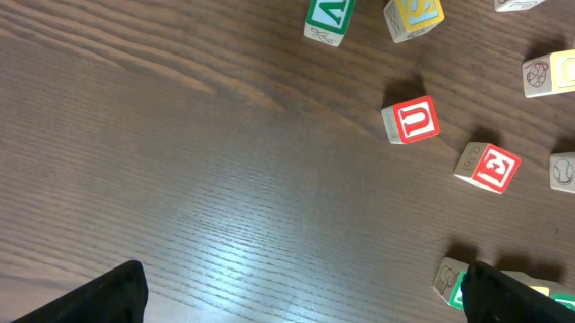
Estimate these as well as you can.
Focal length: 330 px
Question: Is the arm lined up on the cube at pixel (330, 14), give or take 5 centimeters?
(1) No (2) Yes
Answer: 1

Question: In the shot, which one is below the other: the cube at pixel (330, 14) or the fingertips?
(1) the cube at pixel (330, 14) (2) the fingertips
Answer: 2

